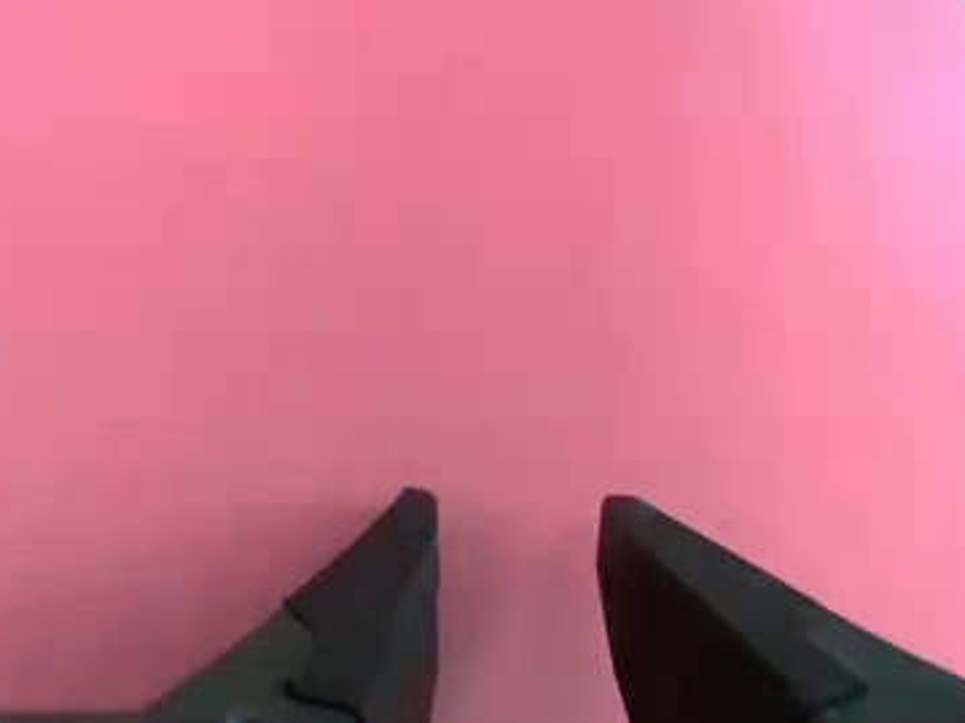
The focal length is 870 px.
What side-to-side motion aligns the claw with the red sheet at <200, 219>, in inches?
1.6 inches left

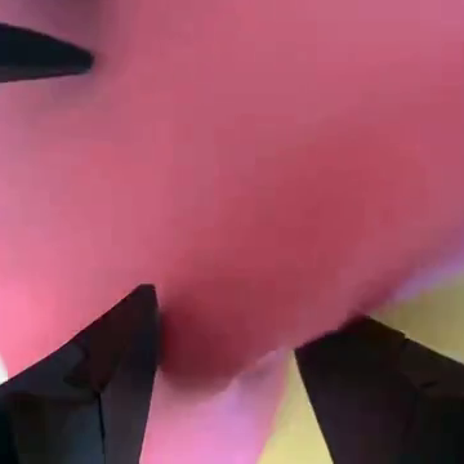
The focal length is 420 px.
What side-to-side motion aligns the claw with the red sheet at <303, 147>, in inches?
0.6 inches right

